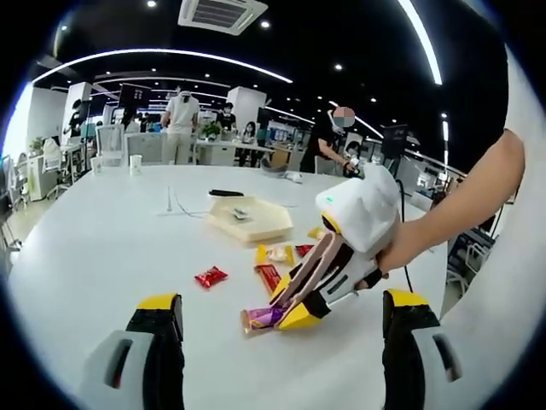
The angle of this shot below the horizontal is 20 deg.
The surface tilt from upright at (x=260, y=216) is 88 deg.
